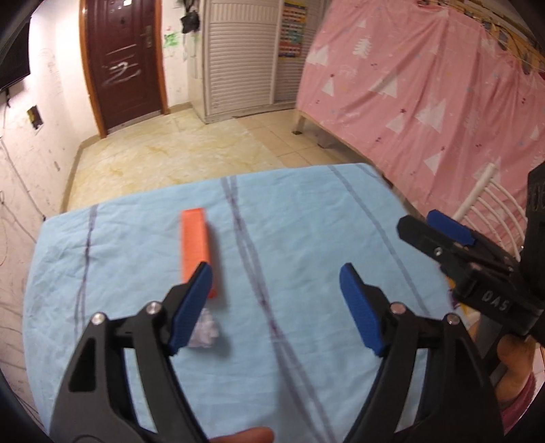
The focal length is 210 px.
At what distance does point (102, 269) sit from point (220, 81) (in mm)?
1984

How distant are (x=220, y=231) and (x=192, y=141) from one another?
1727mm

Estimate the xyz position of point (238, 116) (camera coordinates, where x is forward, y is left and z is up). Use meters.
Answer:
(2.020, 0.394, 1.047)

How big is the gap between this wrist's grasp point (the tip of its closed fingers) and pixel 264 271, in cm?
7.4

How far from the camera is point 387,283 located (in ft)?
0.663

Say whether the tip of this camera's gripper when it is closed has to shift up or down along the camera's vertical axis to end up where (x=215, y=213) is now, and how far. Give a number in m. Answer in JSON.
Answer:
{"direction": "up", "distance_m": 0.037}

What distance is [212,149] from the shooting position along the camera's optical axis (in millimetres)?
1609

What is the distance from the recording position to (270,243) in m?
0.222

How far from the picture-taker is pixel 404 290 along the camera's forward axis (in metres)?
0.196

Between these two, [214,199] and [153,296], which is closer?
[153,296]

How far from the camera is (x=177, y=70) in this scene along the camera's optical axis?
1.725 metres

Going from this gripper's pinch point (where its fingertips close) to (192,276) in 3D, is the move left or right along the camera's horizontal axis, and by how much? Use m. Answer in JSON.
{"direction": "left", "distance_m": 0.040}

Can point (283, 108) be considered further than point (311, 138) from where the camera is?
Yes

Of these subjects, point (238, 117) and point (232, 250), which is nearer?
point (232, 250)

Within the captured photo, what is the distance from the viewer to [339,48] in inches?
44.62

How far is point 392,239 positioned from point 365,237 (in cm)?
4.3

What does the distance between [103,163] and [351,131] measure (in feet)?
7.023

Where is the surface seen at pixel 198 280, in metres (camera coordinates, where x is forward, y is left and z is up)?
(0.093, 0.038, -0.032)

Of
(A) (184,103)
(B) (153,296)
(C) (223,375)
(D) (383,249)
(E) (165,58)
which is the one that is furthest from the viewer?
(A) (184,103)

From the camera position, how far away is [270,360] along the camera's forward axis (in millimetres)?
145

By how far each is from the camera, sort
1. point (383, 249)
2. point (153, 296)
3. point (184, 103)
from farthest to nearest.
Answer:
point (184, 103), point (383, 249), point (153, 296)

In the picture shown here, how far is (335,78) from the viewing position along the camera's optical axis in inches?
50.07

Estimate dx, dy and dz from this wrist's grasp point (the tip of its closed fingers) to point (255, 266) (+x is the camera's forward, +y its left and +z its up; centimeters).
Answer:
(7.3, 2.0, -1.6)

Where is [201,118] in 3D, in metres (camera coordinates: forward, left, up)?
(1.902, 0.759, 0.999)

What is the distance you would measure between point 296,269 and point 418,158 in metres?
1.232

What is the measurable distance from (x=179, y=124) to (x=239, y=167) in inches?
40.12

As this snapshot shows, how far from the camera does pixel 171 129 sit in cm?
179.5
